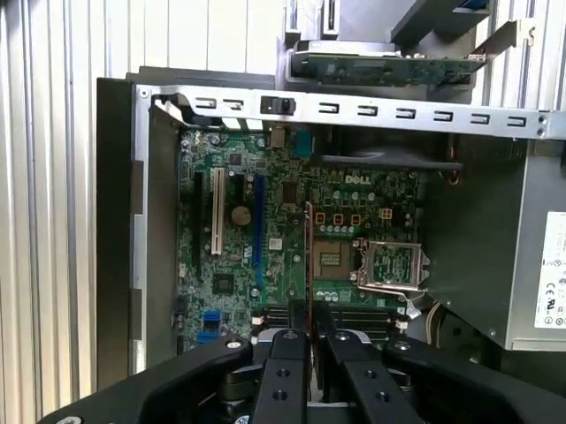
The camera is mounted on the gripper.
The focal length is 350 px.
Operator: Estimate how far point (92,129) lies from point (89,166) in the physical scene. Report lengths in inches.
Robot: 1.5 inches
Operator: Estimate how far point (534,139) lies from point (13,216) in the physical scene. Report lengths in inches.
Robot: 18.3 inches
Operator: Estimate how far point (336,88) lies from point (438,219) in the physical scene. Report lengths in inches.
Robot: 6.5 inches
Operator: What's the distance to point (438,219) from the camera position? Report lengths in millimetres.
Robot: 336 millimetres
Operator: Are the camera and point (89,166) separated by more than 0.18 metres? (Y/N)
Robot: Y
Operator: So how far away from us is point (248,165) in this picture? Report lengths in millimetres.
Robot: 355 millimetres
